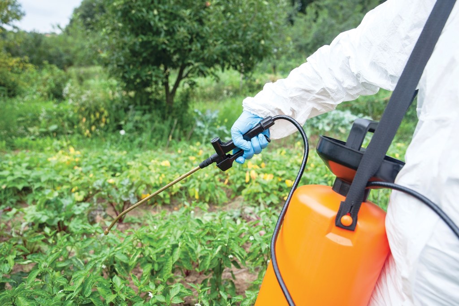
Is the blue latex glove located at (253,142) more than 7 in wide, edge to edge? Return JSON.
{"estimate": false}

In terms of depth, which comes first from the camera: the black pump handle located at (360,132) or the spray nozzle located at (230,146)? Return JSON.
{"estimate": "black pump handle"}

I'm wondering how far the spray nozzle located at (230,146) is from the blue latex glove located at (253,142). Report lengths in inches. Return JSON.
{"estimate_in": 1.9}

